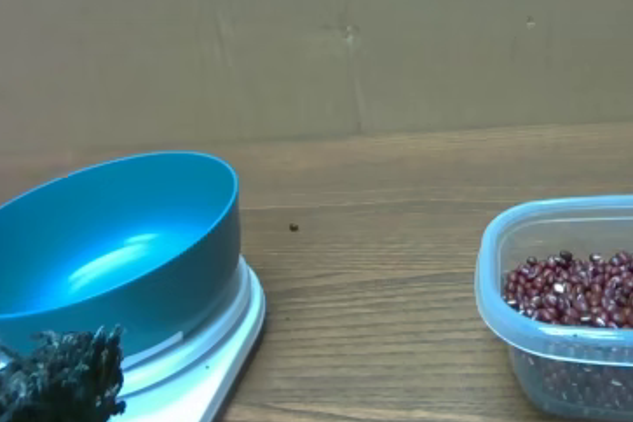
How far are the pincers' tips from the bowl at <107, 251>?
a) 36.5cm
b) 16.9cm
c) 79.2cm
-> a
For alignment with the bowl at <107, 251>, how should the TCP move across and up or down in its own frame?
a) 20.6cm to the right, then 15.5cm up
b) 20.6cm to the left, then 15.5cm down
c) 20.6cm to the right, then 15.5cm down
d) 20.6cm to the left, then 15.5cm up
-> b
